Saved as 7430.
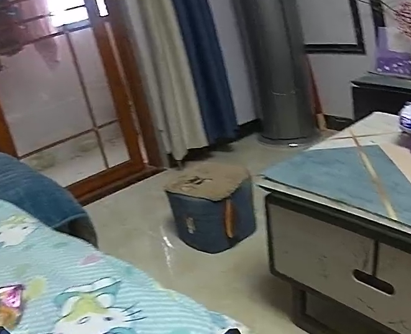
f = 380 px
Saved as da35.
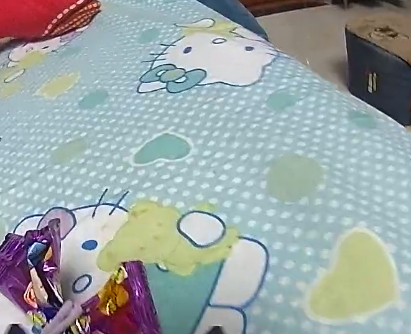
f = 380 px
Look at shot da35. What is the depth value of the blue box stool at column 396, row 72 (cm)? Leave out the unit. 96
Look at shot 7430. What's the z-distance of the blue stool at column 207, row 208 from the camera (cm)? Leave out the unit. 132
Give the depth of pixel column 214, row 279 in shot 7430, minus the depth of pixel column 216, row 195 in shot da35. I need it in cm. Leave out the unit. 107
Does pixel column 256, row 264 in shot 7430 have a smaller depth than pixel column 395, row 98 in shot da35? No
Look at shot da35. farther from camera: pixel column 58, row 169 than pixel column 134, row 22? No
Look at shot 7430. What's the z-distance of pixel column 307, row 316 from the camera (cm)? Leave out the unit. 97
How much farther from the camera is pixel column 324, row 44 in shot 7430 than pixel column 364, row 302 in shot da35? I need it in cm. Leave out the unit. 217
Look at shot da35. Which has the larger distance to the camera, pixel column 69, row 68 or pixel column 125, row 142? pixel column 69, row 68
